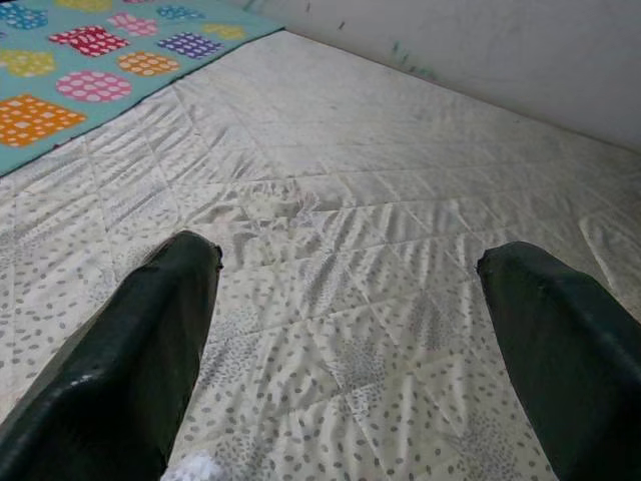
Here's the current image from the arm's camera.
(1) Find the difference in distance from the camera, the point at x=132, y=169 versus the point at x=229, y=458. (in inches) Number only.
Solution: 10.4
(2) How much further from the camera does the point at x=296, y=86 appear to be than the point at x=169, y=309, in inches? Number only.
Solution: 36.4
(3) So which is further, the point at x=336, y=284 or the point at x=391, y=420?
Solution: point at x=336, y=284
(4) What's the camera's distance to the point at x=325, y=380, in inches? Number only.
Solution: 17.3
